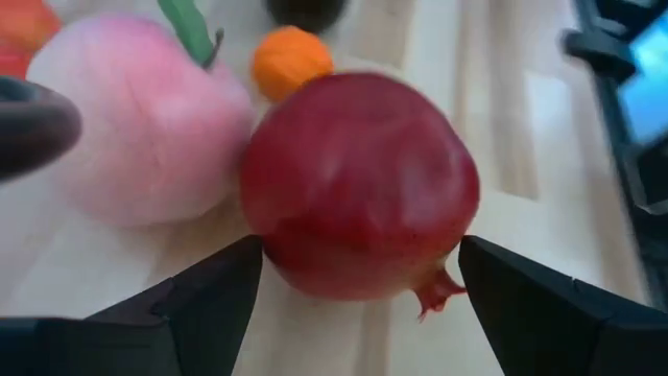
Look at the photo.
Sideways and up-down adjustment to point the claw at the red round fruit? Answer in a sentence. Shift it 0 centimeters left and 3 centimeters up.
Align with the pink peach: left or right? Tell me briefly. Left.
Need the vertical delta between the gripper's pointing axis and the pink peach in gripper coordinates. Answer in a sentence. Shift 4 centimeters up to line up.
